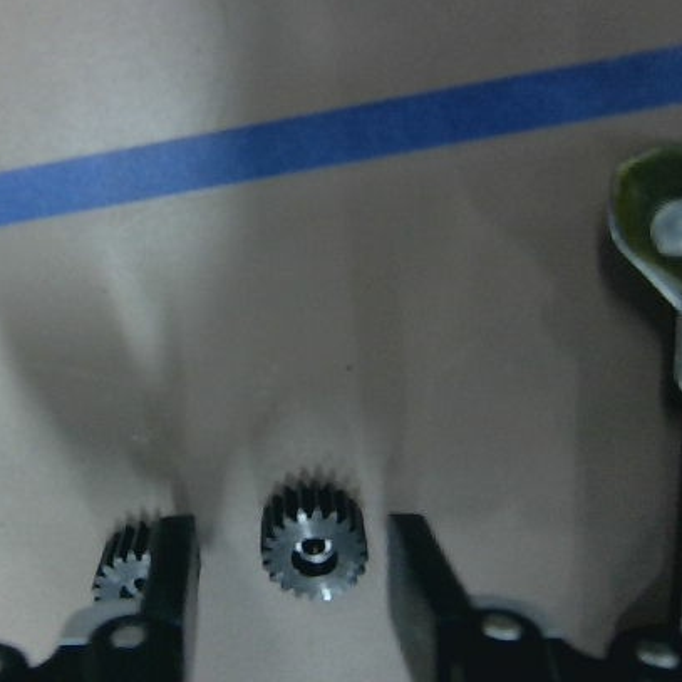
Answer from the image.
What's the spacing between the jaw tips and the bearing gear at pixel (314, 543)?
0.6 cm
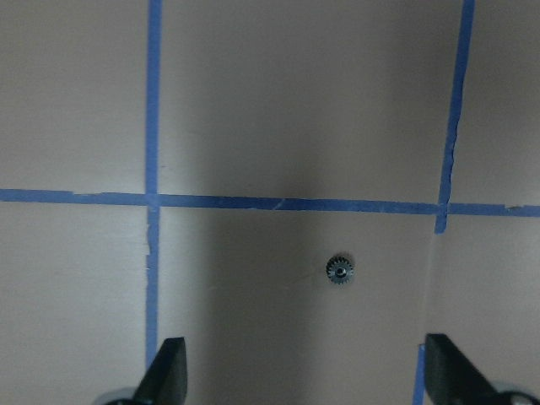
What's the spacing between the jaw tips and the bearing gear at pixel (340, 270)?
17.8 cm
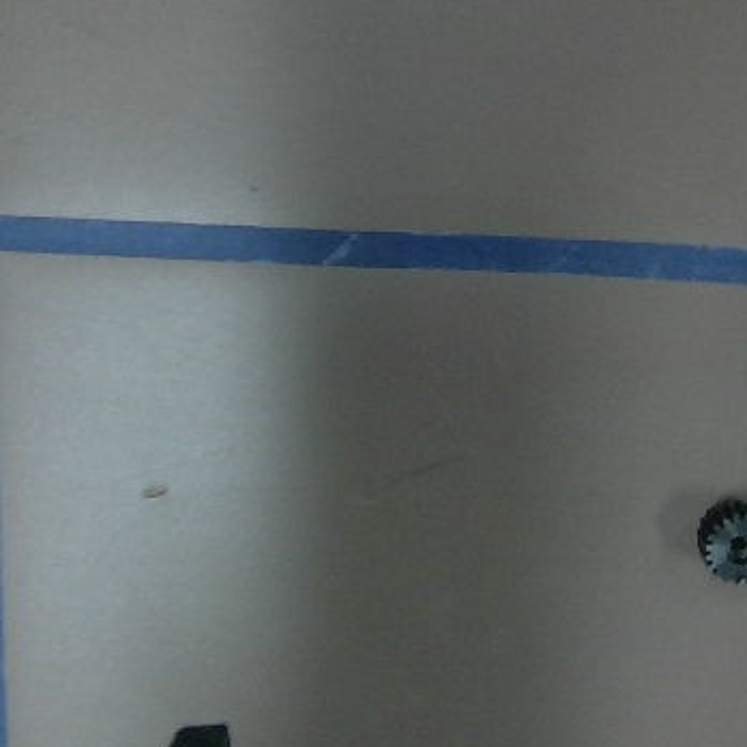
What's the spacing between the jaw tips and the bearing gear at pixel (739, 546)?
14.7 cm
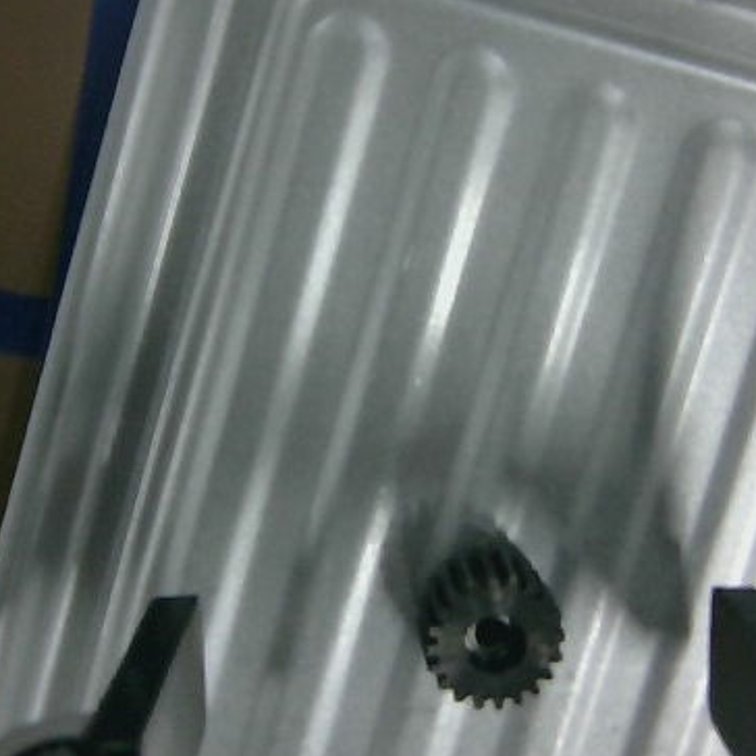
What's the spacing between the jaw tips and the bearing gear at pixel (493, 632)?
1.2 cm
